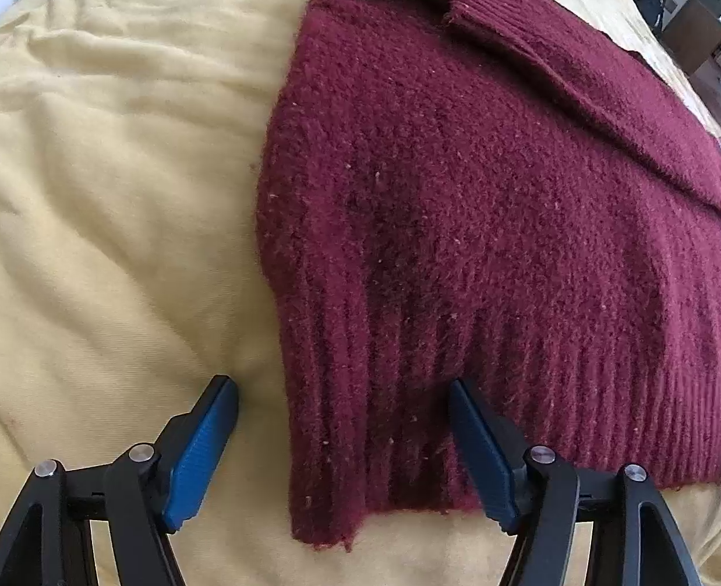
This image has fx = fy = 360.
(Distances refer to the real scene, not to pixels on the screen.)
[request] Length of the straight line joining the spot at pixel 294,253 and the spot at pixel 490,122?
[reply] 12 cm.
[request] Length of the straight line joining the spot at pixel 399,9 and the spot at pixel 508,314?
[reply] 18 cm.
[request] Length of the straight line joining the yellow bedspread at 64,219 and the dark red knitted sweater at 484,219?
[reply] 17 cm.
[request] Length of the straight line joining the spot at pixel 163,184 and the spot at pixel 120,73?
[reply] 9 cm.
